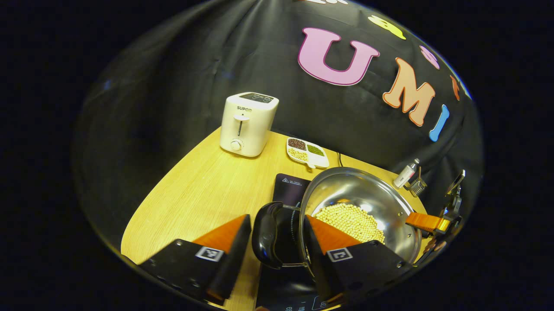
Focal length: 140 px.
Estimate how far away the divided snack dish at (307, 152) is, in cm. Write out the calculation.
Real span ~ 16.7 cm
Edge pixels: (286, 144), (329, 163)
Span in the image = sqrt((329 - 286)**2 + (163 - 144)**2) = 47 px
Depth = focal length * real span / span in the image = 140 * 16.7 / 47 = 49.7 cm
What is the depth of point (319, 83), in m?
0.413
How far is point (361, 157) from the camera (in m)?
0.589
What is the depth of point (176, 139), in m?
0.460
